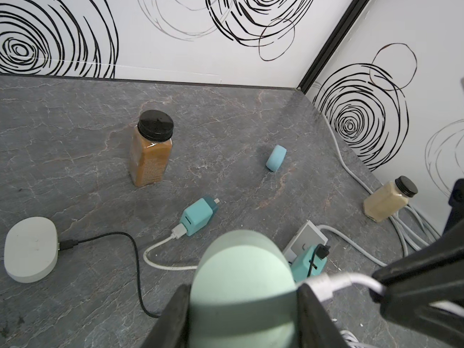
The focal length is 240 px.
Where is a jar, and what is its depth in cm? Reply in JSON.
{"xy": [150, 144], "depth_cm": 30.4}
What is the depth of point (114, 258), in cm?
28.5
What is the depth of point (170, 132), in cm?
30.6
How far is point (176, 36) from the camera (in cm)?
52.3
